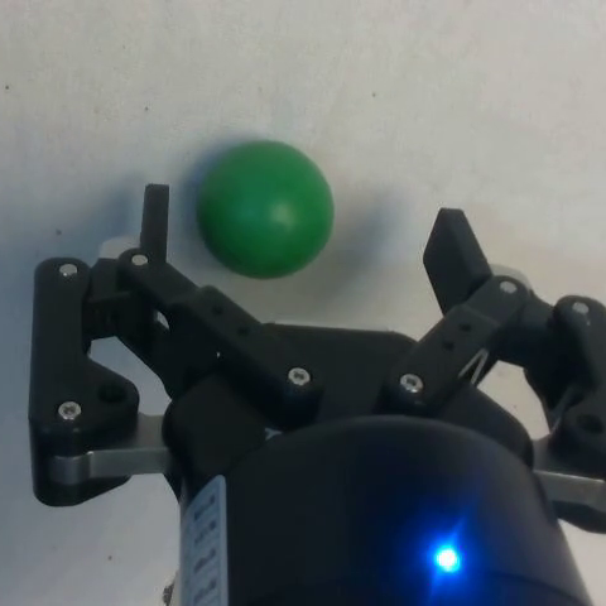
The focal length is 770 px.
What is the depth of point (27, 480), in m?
0.338
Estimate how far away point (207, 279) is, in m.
0.284
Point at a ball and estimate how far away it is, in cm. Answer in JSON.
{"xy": [264, 207], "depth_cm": 22.8}
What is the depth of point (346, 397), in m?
0.139
